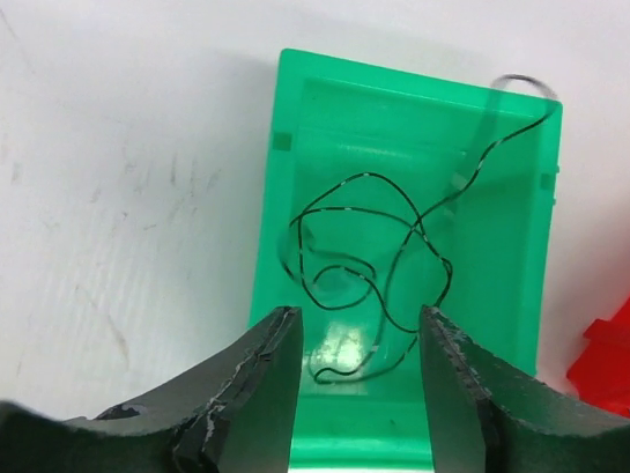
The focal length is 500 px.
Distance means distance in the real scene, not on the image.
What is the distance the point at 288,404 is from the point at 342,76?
0.450 ft

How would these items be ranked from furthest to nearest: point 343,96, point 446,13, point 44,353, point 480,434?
point 446,13 → point 44,353 → point 343,96 → point 480,434

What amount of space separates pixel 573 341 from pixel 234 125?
0.777 ft

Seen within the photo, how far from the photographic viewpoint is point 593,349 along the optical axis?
0.928 feet

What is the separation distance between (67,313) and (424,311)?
19.2 cm

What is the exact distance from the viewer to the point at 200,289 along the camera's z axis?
262mm

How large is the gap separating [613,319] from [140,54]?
1.014 ft

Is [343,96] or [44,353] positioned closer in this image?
[343,96]

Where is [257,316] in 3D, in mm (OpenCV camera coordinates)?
(-23, 33, 204)

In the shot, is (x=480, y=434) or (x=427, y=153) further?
(x=427, y=153)

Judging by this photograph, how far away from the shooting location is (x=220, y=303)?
0.263m

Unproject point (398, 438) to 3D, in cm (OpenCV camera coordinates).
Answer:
(4.0, 9.7, 23.1)

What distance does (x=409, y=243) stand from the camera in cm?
27.6

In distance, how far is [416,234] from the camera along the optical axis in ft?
0.907

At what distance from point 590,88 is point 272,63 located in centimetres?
19.7

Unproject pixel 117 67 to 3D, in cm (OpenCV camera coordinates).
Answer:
(-9.7, -8.3, 26.0)

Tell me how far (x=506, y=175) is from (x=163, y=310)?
0.184 m

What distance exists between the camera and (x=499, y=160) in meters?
0.245

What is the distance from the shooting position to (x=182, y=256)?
261 millimetres

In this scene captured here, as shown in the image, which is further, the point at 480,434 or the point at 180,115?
the point at 180,115

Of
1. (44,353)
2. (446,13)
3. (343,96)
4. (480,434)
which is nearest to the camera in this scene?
(480,434)

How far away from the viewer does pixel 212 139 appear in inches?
10.38

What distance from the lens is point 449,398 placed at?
9.3cm
